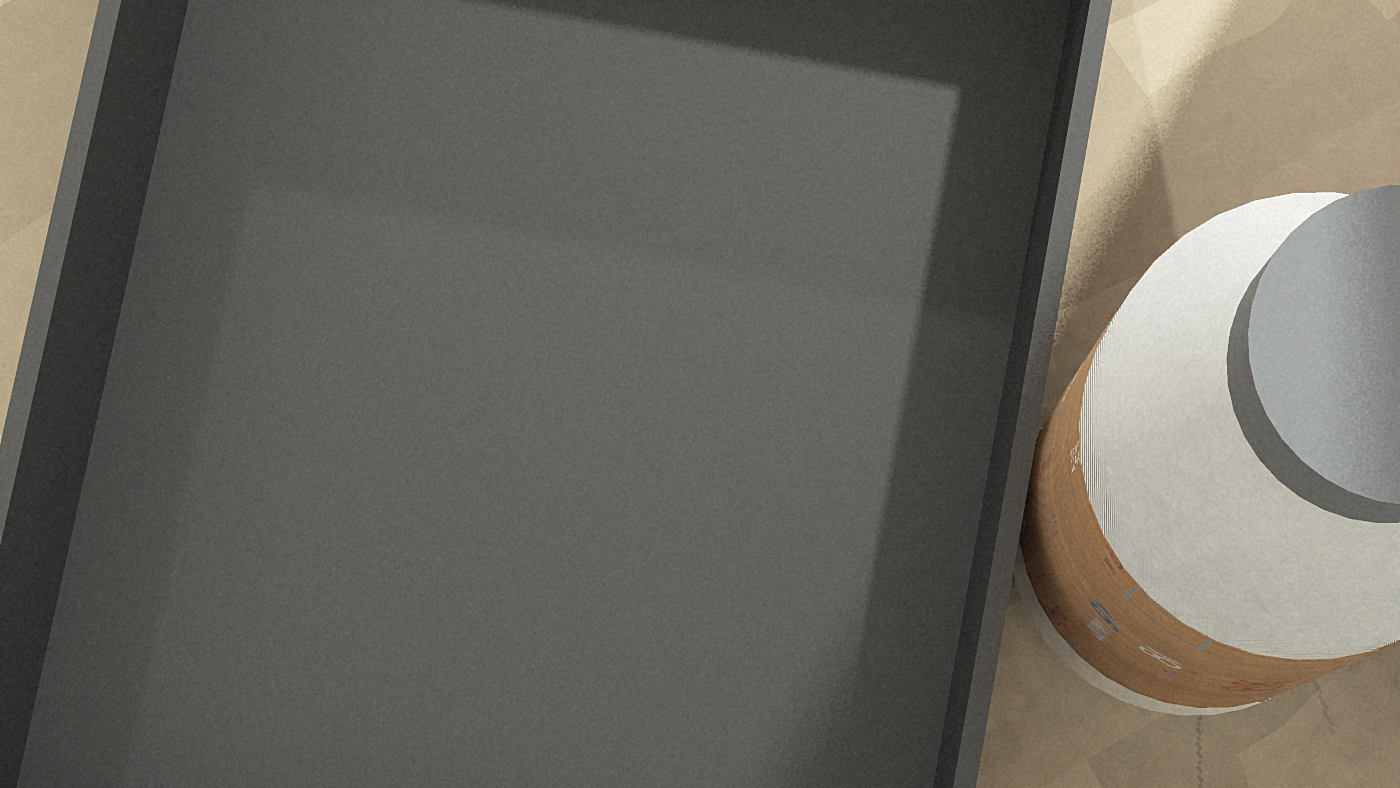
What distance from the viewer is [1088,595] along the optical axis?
40.0cm

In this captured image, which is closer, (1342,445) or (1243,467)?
(1342,445)

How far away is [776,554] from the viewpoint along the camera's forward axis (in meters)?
0.452

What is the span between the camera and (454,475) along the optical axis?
0.453 metres

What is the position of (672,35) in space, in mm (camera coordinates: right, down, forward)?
(-4, -49, 463)

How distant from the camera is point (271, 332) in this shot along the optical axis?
0.457 metres

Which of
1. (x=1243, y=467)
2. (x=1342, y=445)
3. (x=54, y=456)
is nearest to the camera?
(x=1342, y=445)

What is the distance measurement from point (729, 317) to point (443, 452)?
4.2 centimetres

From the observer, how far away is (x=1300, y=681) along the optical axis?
1.324 ft

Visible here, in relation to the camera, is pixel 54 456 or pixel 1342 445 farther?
pixel 54 456

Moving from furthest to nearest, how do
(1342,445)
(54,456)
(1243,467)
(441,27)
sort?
(441,27) > (54,456) > (1243,467) > (1342,445)

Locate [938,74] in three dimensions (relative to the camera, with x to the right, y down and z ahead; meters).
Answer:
(0.032, -0.043, 0.462)

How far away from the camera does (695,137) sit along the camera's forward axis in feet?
1.512

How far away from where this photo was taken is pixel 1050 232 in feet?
1.370

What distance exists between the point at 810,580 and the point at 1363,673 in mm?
74

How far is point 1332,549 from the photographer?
0.336 metres

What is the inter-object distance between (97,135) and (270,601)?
0.068 m

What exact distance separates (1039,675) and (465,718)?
76 millimetres

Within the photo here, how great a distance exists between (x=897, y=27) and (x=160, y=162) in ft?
0.331

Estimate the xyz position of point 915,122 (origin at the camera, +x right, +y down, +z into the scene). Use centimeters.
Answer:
(2.9, -3.7, 46.1)

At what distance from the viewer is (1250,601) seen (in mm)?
349

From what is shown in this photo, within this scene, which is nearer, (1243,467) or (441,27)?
(1243,467)

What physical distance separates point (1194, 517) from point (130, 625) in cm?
16.4
